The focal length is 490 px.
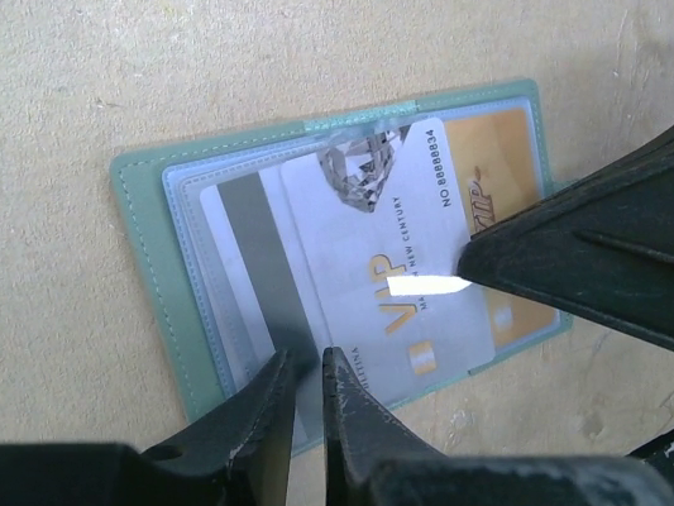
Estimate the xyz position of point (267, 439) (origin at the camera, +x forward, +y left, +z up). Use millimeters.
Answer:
(83, 12, -32)

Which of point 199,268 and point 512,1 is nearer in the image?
point 199,268

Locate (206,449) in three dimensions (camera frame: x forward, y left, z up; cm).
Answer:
(7.2, 1.9, -2.9)

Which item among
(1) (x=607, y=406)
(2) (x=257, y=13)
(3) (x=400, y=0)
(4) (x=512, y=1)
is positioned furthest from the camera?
(1) (x=607, y=406)

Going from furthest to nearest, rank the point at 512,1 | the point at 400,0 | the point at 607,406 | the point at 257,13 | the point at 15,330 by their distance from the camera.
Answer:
the point at 607,406
the point at 512,1
the point at 400,0
the point at 257,13
the point at 15,330

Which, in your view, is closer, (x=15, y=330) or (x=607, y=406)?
(x=15, y=330)

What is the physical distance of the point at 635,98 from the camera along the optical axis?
8.92 inches

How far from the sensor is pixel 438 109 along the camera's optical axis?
0.177 m

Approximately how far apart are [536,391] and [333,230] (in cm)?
11.8

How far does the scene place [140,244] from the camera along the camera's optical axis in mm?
140

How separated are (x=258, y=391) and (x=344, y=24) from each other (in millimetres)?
124

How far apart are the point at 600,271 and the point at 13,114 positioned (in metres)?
0.167

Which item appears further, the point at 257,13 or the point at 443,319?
the point at 443,319

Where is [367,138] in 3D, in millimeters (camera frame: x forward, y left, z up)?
(163, -10, 37)

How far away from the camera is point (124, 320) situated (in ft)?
0.456

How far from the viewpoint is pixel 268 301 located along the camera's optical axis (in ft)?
0.493

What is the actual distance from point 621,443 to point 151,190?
0.235 metres

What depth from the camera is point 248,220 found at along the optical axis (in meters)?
0.148

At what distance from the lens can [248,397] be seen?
0.326ft

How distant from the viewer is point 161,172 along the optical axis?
0.143 m

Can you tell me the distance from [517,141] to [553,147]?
2.8 centimetres

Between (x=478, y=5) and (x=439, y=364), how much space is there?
0.446 ft

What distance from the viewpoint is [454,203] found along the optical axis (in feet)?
0.577
